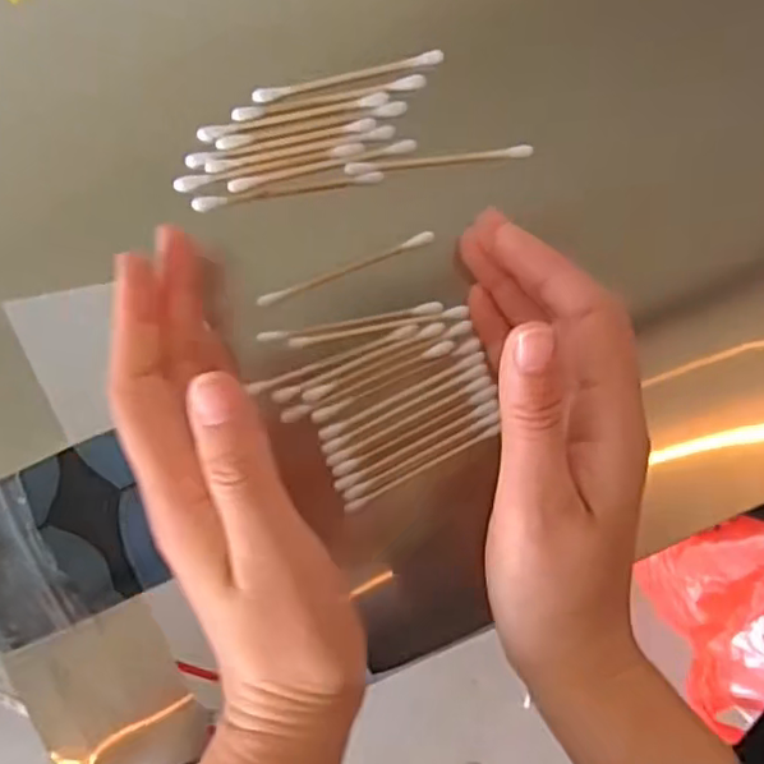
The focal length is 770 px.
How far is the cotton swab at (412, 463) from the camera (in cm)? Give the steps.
Endpoints: (343, 502), (498, 419)
Real size ≈ 6.9 cm
Size in pixels = √((498 - 343)² + (502 - 419)²) = 176 px
Depth = focal length · real size / size in pixels = 770 · 6.9 / 176 = 30.2 cm
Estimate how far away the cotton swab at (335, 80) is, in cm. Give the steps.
Endpoints: (251, 98), (443, 56)
Real size ≈ 7.2 cm
Size in pixels = √((443 - 251)² + (98 - 56)²) = 197 px
Depth = focal length · real size / size in pixels = 770 · 7.2 / 197 = 28.1 cm
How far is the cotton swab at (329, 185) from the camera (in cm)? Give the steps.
Endpoints: (190, 207), (382, 178)
Real size ≈ 7.2 cm
Size in pixels = √((382 - 190)² + (207 - 178)²) = 194 px
Depth = focal length · real size / size in pixels = 770 · 7.2 / 194 = 28.6 cm
